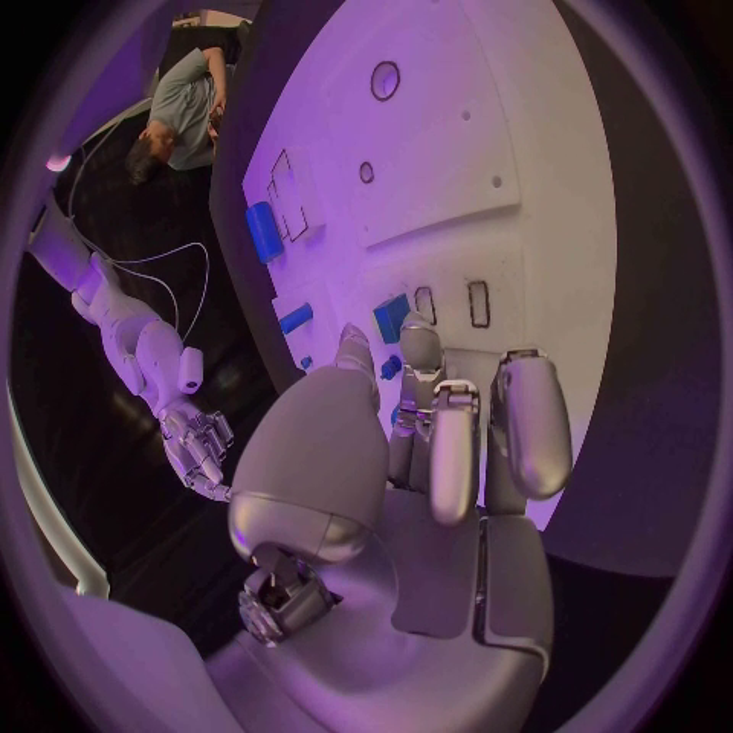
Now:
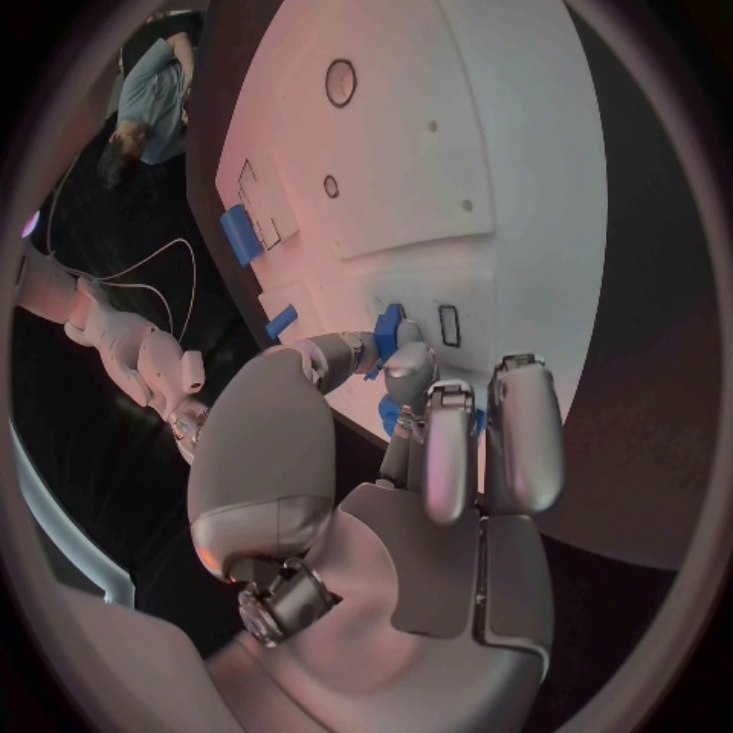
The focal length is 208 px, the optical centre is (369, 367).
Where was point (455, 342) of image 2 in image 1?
[484, 323]
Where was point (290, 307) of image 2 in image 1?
[306, 306]
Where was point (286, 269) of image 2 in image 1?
[305, 267]
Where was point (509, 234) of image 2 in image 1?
[533, 208]
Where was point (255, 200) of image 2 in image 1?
[285, 194]
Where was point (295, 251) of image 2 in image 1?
[318, 246]
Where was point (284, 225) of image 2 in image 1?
[313, 215]
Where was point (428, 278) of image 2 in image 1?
[458, 255]
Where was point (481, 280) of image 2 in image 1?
[510, 251]
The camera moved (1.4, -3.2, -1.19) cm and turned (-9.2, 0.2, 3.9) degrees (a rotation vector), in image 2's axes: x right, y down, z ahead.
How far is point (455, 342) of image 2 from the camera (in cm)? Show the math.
Match in image 1: (484, 323)
Lens distortion: too large to triangulate
Depth by eye ≈ 12.1 cm
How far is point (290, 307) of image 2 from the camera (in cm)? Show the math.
Match in image 1: (306, 306)
Lens distortion: too large to triangulate
Depth by eye ≈ 23.2 cm
